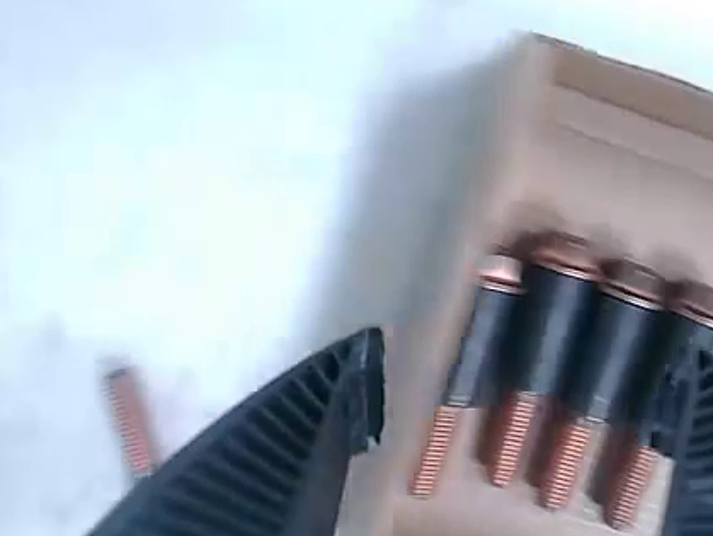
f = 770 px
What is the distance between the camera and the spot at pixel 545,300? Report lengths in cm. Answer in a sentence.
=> Seen from the camera, the spot at pixel 545,300 lies at a depth of 20.1cm.
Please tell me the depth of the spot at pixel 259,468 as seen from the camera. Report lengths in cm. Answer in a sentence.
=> The depth of the spot at pixel 259,468 is 10.1cm.
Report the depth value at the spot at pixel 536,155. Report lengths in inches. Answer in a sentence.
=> From where the picture was taken, the spot at pixel 536,155 is about 8.2in away.
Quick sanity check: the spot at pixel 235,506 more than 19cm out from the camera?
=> No.
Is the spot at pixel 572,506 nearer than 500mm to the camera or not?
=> Yes.
